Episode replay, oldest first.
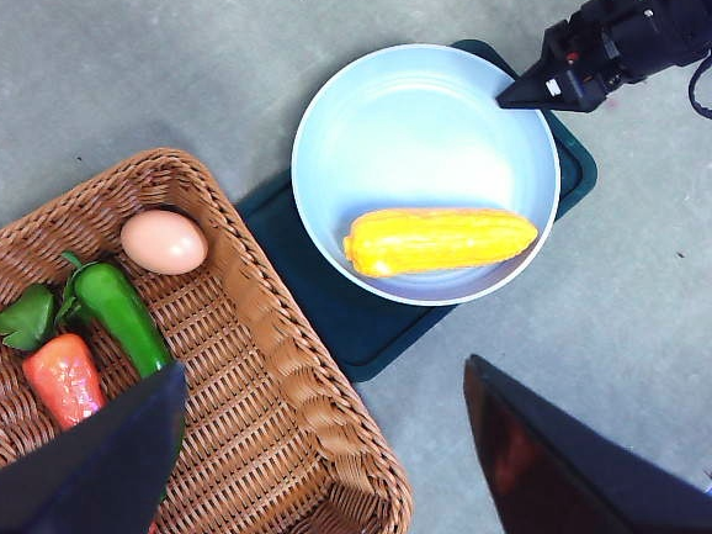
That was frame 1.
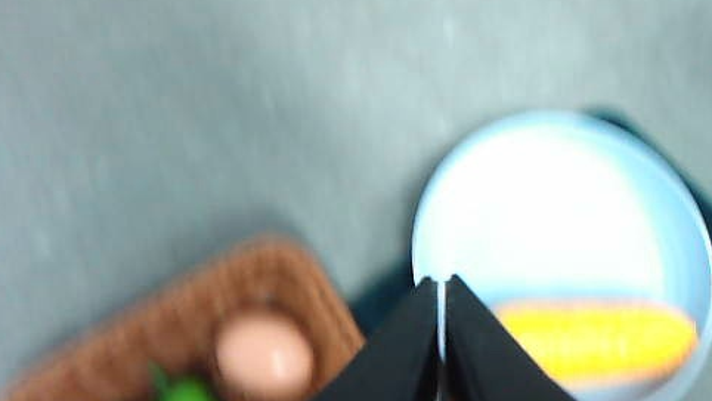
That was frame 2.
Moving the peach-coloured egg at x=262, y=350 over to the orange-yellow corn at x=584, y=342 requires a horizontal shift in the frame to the right.
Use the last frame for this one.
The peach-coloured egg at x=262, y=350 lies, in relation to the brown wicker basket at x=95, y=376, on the right side of it in the image.
